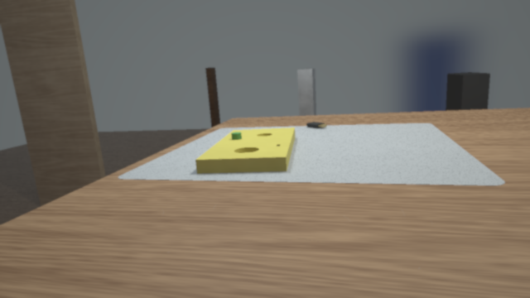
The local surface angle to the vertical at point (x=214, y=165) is 0°.
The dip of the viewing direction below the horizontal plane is 13°.
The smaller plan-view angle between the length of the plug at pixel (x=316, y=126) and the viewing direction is 35°.
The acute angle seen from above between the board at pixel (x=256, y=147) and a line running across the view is 82°.
